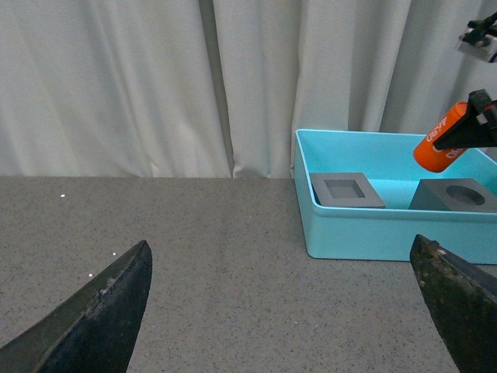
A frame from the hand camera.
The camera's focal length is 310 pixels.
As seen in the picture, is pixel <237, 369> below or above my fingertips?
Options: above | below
below

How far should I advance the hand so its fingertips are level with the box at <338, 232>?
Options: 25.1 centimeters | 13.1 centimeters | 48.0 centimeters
25.1 centimeters

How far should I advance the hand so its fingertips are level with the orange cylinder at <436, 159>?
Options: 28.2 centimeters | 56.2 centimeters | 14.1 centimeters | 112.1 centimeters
28.2 centimeters

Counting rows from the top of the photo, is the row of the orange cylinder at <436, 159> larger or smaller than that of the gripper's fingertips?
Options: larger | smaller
smaller

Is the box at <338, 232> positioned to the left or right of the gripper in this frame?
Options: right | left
right

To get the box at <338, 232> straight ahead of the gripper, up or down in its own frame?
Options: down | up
down

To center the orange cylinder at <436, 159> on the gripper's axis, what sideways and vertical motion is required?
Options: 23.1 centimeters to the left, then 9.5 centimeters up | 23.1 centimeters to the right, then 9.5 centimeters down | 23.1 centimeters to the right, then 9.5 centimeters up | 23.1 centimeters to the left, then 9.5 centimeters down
23.1 centimeters to the right, then 9.5 centimeters down

